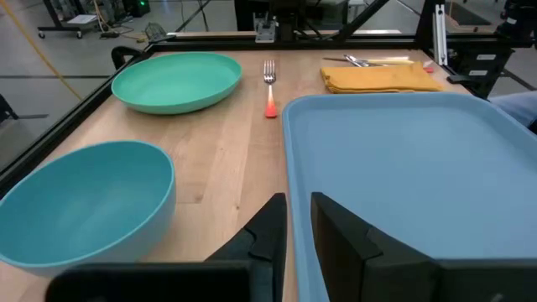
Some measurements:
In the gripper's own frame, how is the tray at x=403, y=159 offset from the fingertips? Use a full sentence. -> In the gripper frame, the offset from the fingertips to the tray at x=403, y=159 is 0.179 metres to the right, 0.085 metres down and 0.267 metres forward.
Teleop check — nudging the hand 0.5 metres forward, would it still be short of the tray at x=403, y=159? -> no
